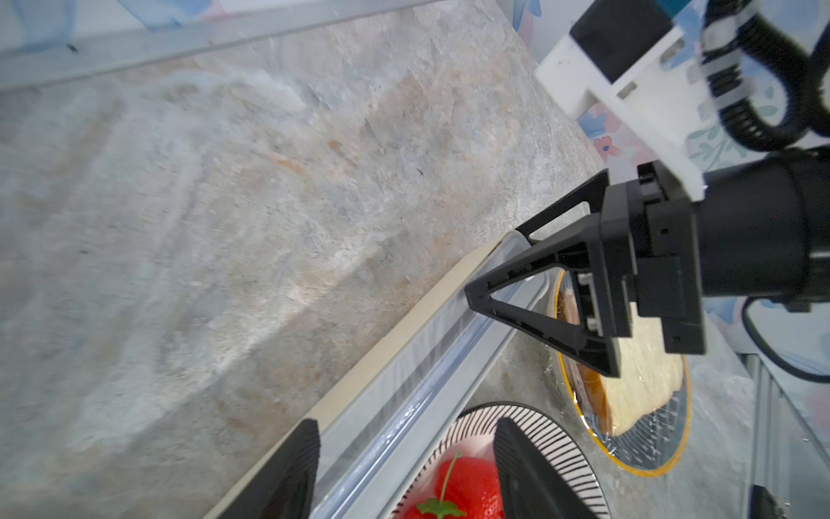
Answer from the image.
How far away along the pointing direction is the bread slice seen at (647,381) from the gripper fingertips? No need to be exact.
approximately 5 inches
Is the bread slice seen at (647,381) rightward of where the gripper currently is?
yes
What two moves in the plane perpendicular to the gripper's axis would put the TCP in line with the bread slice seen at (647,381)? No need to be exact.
9 inches right; 5 inches down
